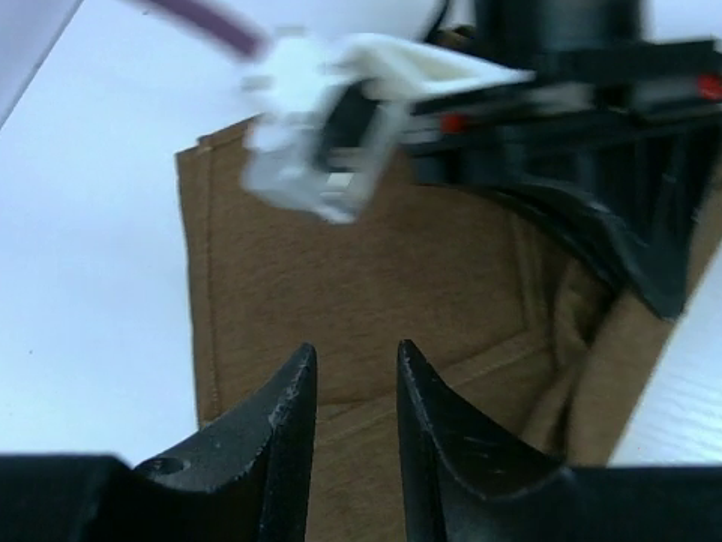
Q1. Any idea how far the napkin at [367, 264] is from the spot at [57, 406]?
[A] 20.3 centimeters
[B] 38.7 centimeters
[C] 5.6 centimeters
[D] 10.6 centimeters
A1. [A] 20.3 centimeters

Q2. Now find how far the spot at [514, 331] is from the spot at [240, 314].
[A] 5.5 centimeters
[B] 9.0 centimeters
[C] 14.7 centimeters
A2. [C] 14.7 centimeters

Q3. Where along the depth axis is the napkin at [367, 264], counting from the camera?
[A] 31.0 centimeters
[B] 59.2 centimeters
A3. [A] 31.0 centimeters

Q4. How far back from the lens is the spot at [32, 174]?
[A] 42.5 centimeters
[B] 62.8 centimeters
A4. [A] 42.5 centimeters

